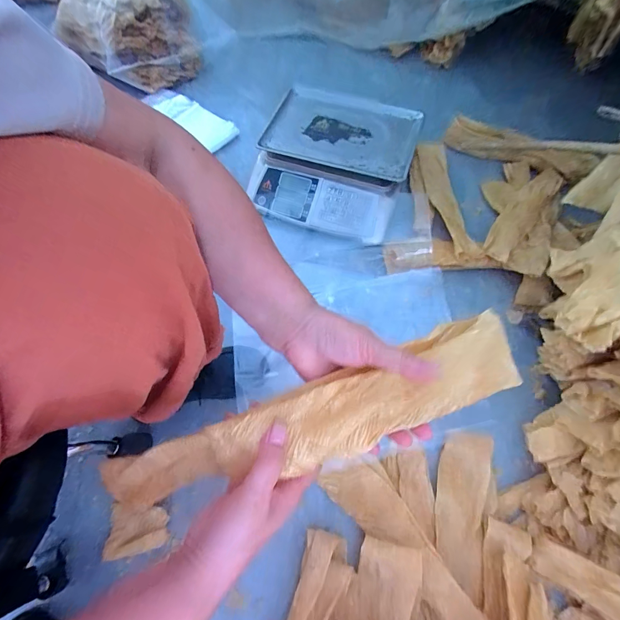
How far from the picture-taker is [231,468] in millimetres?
274

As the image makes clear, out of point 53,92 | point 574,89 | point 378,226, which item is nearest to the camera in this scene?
point 53,92

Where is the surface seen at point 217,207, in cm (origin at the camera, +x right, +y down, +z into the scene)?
(-8.1, -8.9, 27.9)

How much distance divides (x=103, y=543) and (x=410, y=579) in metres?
0.456

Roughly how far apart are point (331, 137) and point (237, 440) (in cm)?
74.5

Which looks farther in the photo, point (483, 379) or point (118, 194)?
point (483, 379)

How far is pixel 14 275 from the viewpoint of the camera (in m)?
0.168

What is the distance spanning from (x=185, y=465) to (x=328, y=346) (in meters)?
0.173

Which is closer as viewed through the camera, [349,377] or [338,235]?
[349,377]

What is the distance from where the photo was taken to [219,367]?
1.797ft

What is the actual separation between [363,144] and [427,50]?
613 mm

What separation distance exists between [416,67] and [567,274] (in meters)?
0.908

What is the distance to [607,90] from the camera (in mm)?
1014

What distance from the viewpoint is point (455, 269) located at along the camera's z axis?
27.98 inches

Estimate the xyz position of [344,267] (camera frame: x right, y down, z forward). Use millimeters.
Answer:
(74, -92, 700)

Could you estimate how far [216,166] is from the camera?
11.74 inches

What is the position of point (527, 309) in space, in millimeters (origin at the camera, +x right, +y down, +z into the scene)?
(445, -1, 679)

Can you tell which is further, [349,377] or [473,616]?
[473,616]

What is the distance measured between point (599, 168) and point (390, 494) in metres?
0.651

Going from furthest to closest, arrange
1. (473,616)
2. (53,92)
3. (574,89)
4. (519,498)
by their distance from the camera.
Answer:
(574,89) → (519,498) → (473,616) → (53,92)

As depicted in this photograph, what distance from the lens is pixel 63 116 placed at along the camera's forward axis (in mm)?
181

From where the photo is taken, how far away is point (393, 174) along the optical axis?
69.8 centimetres

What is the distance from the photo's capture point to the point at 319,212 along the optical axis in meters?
0.727
